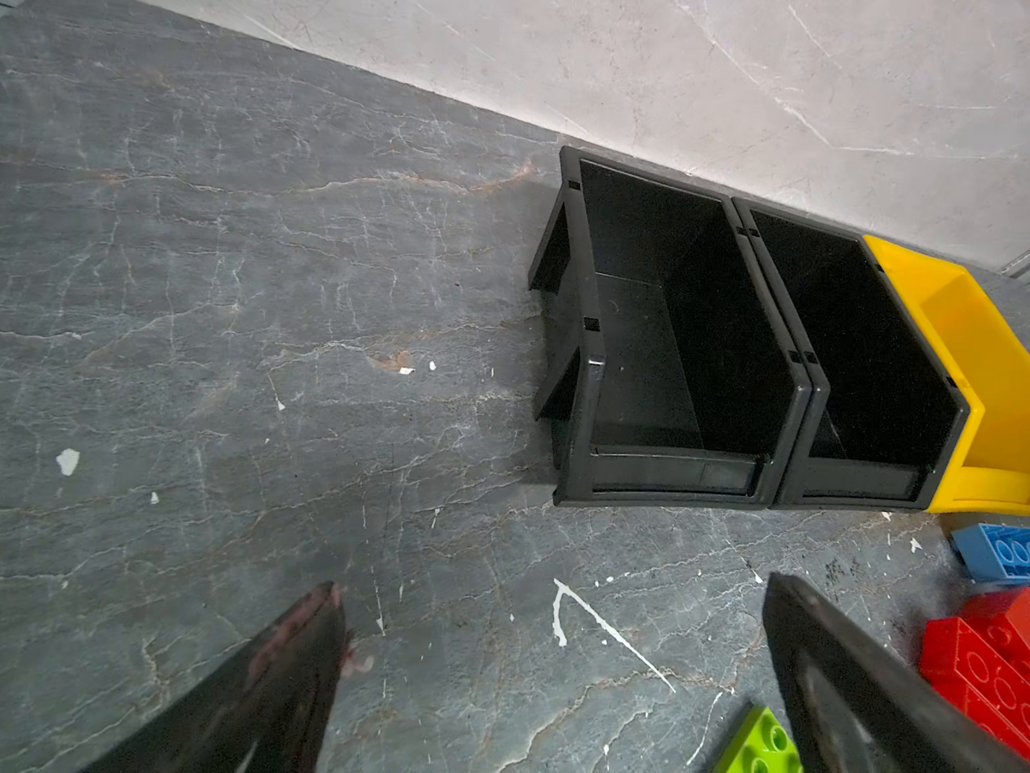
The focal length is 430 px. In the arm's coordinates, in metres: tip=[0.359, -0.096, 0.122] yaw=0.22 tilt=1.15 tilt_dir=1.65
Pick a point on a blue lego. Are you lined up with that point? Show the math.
Blue lego: pixel (1009, 556)
Going straight down, the gripper lands at: (475, 670)
Error right in the picture ≈ 0.340 m
Error up in the picture ≈ 0.064 m
Picture right, in the arm's axes = (cos(yaw), sin(yaw)) = (cos(0.22), sin(0.22)) = (0.976, 0.218)
Picture up, in the arm's axes = (-sin(yaw), cos(yaw)) = (-0.218, 0.976)
Move = error right * picture right + error up * picture up = 0.340 * (0.976, 0.218) + 0.064 * (-0.218, 0.976) = (0.318, 0.137) m
Target = tip + move = (0.359, -0.096) + (0.318, 0.137) = (0.677, 0.041) m
Length of the move = sqrt(0.318^2 + 0.137^2) = 0.346 m
Lined up (within 0.02 m)? 0.346 >= 0.02, so no
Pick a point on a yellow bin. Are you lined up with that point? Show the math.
Yellow bin: pixel (1022, 433)
Going straight down, the gripper lands at: (475, 670)
Error right in the picture ≈ 0.369 m
Error up in the picture ≈ 0.137 m
Picture right, in the arm's axes = (cos(yaw), sin(yaw)) = (cos(0.22), sin(0.22)) = (0.976, 0.218)
Picture up, in the arm's axes = (-sin(yaw), cos(yaw)) = (-0.218, 0.976)
Move = error right * picture right + error up * picture up = 0.369 * (0.976, 0.218) + 0.137 * (-0.218, 0.976) = (0.330, 0.214) m
Target = tip + move = (0.359, -0.096) + (0.330, 0.214) = (0.689, 0.118) m
Length of the move = sqrt(0.330^2 + 0.214^2) = 0.393 m
Lined up (within 0.02 m)? 0.393 >= 0.02, so no
